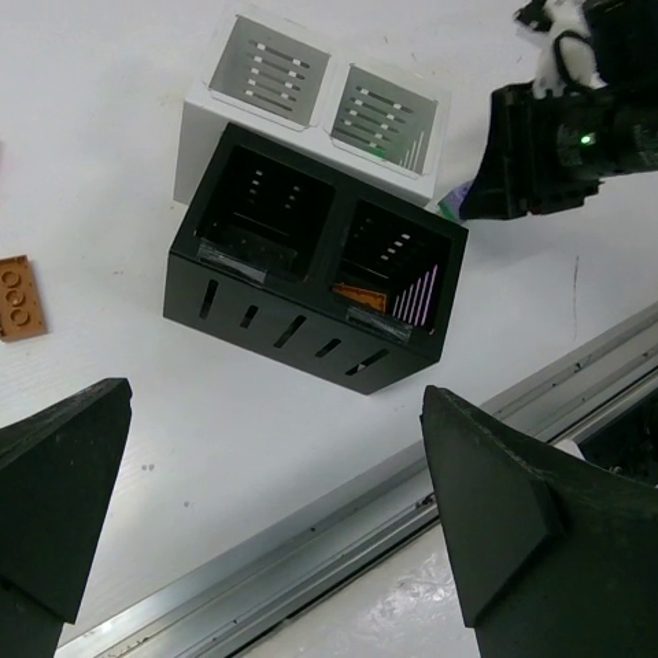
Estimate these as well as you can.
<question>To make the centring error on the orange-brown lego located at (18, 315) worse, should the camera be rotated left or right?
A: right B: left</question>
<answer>A</answer>
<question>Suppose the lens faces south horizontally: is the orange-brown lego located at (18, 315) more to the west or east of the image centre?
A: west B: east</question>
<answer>B</answer>
